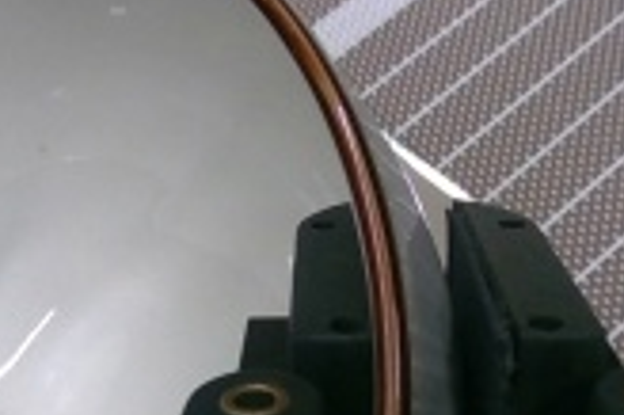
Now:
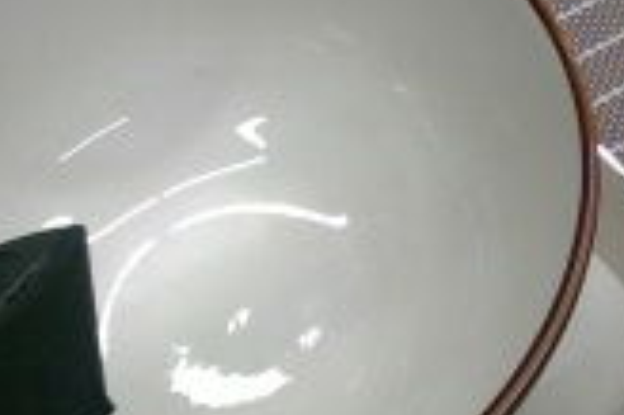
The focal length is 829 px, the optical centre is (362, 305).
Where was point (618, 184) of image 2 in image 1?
hidden
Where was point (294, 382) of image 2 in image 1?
out of view
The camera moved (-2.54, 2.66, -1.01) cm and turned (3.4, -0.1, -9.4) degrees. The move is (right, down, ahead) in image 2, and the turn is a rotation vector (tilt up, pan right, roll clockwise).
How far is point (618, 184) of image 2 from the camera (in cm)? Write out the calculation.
Same point in image 1: hidden, so can't triangulate
Depth ≈ 16.8 cm
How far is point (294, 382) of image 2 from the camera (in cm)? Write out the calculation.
Same point in image 1: out of view, so can't triangulate
Depth ≈ 16.2 cm
